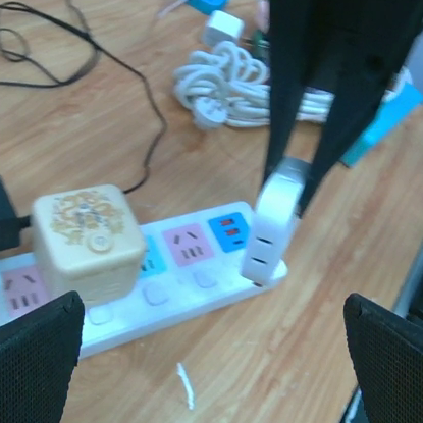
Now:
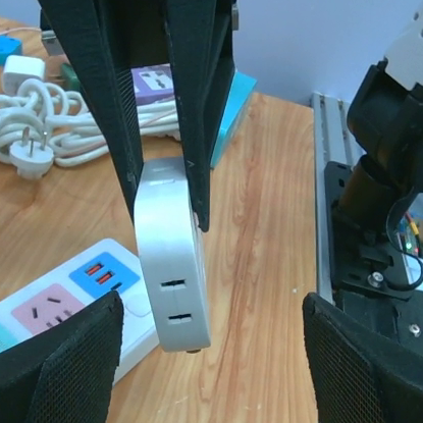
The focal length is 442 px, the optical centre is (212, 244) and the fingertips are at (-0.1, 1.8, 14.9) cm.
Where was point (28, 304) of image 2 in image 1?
[174, 231]
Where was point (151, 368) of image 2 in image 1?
[241, 310]
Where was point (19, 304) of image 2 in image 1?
[168, 228]
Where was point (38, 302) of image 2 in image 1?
[181, 232]
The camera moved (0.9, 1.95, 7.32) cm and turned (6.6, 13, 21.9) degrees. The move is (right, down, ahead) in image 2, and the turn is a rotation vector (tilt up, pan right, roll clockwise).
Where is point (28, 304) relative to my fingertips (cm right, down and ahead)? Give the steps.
Same point in image 1: (174, 231)
Lens distortion: small
With the camera's turn undone = (174, 231) rotated by (-6.6, -13, -21.9) degrees = (79, 317)
Parallax in x = 79 - 28 = 51 px
Pixels from centre = 79 - 212 = -133 px
Depth = (focal length × move right - pixels from centre × move ahead) / parallax = (442 × 0.9 - (-133) × 7.32) / 51 = (397.8 - (-973.56)) / 51 = 1371.36 / 51 = 26.9 cm
Right of the camera = (x - centre x) × depth / focal length = (28 - 212) × 26.9 / 442 = -11.2 cm
Down from the camera = (y - centre y) × depth / focal length = (304 - 244) × 26.9 / 442 = 3.7 cm
From the fingertips = (right, down, depth) - fingertips = (-11.2, 3.7, 26.9) - (-0.1, 1.8, 14.9) = (-11.1, 1.9, 12.0) cm
Between the fingers? no
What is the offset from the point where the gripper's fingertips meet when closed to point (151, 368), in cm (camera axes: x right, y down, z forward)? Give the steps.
Same point in image 1: (241, 310)
Lens distortion: small
With the camera's turn undone = (241, 310) rotated by (-6.6, -13, -21.9) degrees = (175, 366)
Parallax in x = 175 - 151 = 24 px
Pixels from centre = 175 - 212 = -37 px
Depth = (focal length × move right - pixels from centre × move ahead) / parallax = (442 × 0.9 - (-37) × 7.32) / 24 = (397.8 - (-270.84)) / 24 = 668.64 / 24 = 27.9 cm
Right of the camera = (x - centre x) × depth / focal length = (151 - 212) × 27.9 / 442 = -3.9 cm
Down from the camera = (y - centre y) × depth / focal length = (368 - 244) × 27.9 / 442 = 7.8 cm
From the fingertips = (right, down, depth) - fingertips = (-3.9, 7.8, 27.9) - (-0.1, 1.8, 14.9) = (-3.8, 6.0, 13.0) cm
Between the fingers? no
